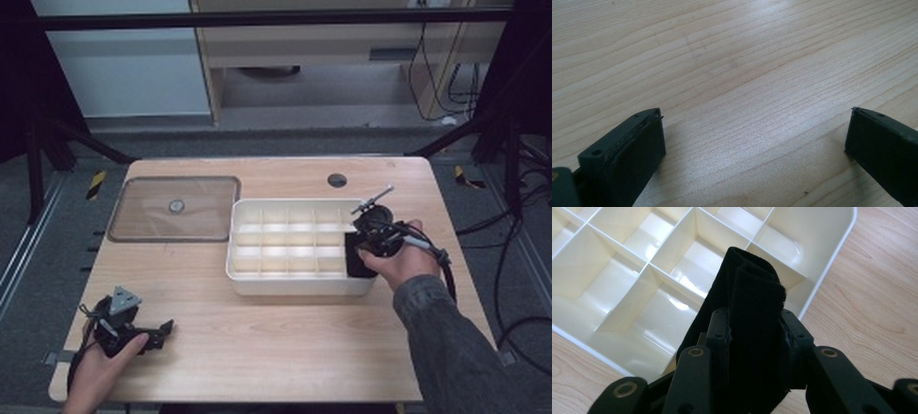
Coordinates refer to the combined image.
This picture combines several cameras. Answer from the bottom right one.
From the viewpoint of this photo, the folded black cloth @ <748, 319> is 80mm away.
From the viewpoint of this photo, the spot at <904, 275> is 230mm away.
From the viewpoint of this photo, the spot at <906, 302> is 224mm away.
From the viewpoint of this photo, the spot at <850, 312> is 214mm away.
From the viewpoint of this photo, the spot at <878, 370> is 207mm away.
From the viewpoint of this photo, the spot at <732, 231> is 160mm away.
